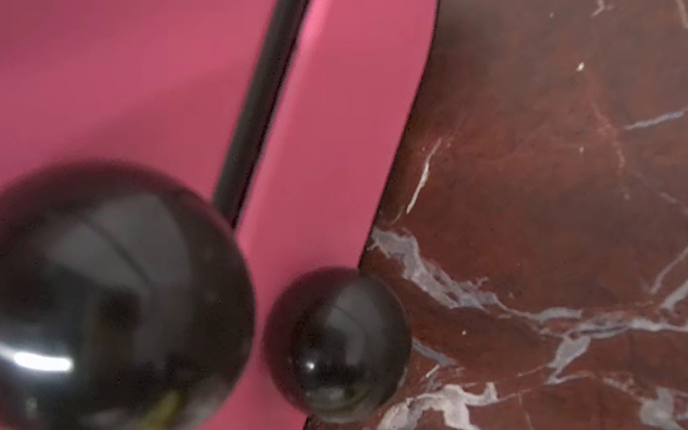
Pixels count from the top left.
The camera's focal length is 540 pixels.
The spot at (492, 394) is at a depth of 13 cm.
The camera's distance to the spot at (277, 178) comes out to 10 cm.
Going straight from the spot at (492, 394) to the spot at (597, 27) covers 9 cm.
The depth of the spot at (296, 273) is 12 cm.
